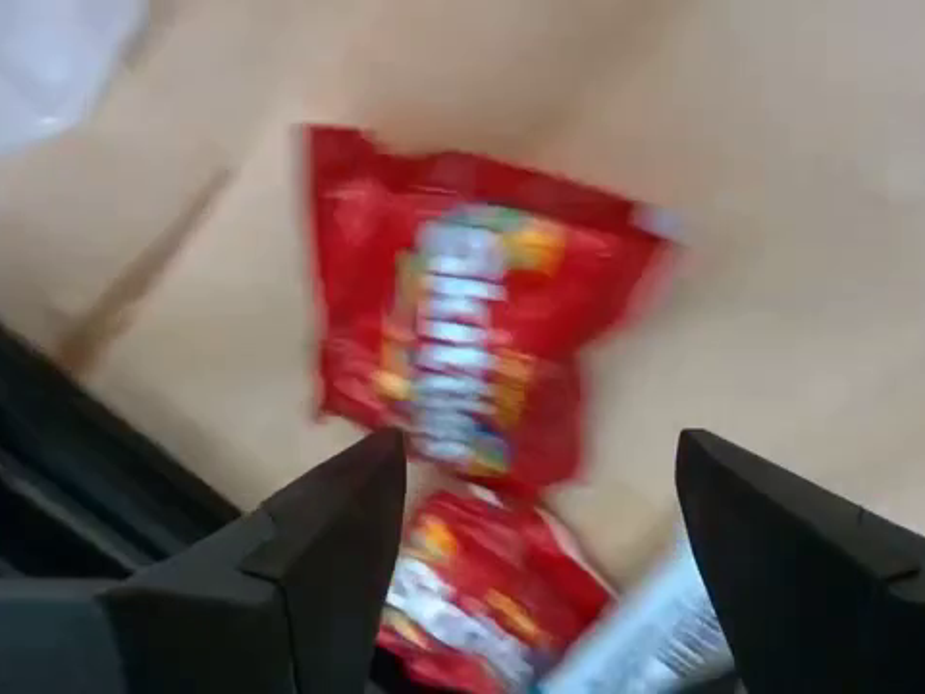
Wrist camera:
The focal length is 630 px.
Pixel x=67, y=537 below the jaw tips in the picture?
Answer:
yes
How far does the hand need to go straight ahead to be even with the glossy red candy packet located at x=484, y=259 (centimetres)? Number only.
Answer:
2.8
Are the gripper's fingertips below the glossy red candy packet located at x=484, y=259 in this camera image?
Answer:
yes
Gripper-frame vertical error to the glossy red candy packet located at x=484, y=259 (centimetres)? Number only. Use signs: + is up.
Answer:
+3.0
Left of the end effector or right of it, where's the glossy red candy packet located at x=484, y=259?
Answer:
left
